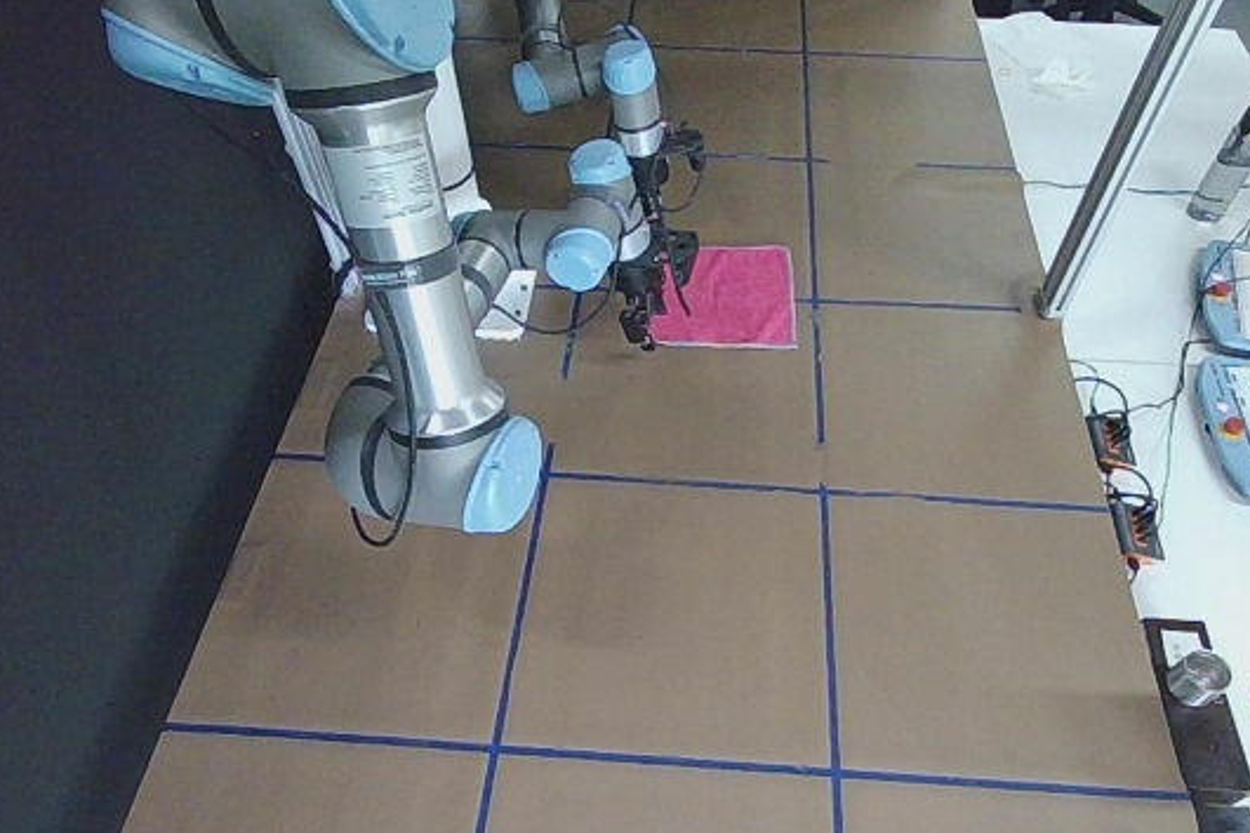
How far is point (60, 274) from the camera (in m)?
0.91
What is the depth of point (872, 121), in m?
1.77
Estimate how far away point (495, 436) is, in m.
0.81
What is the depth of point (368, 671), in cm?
107.4
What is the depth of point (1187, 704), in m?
1.08
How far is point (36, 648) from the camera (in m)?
0.94
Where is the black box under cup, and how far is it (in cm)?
(1211, 756), 105.3 cm
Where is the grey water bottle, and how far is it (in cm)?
(1248, 137), 161.6 cm
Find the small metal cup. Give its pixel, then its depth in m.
(1197, 678), 1.078 m
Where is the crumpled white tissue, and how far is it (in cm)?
(1060, 74), 203.9 cm
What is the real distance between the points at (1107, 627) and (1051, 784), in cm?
24.0
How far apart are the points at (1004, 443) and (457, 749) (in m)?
0.88
